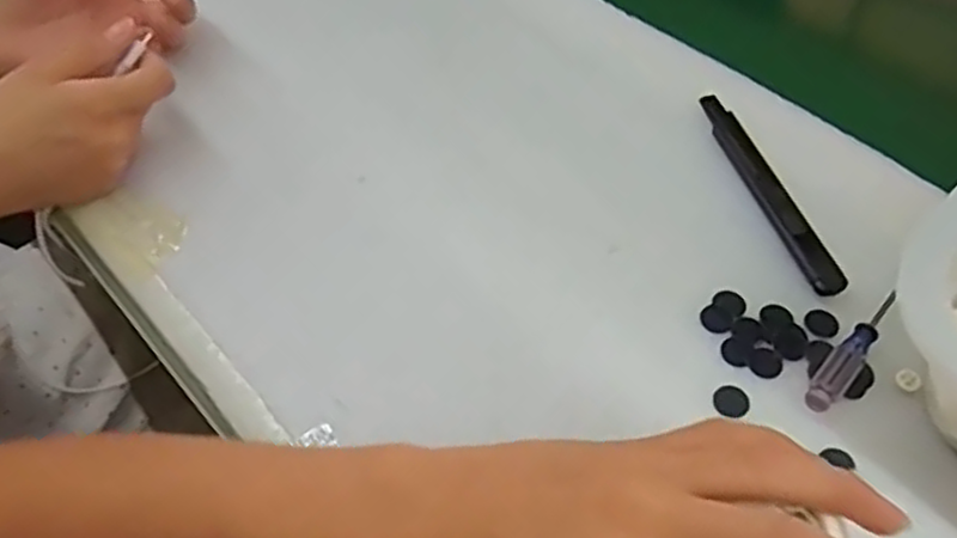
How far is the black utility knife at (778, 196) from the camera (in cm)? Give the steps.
Edges: (704, 95), (836, 294)
Real span parallel to the image plane ≈ 12.2 cm
Span in the image = √((836 − 704)² + (294 − 95)²) = 239 px
Focal length ≈ 800 px
Distance from the camera = focal length × real span / span in the image = 800 × 12.2 / 239 = 40.8 cm
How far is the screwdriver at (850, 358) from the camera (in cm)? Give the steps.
Edges: (895, 291), (811, 409)
Real span parallel to the image plane ≈ 6.4 cm
Span in the image = √((895 − 811)² + (409 − 291)²) = 145 px
Distance from the camera = focal length × real span / span in the image = 800 × 6.4 / 145 = 35.3 cm
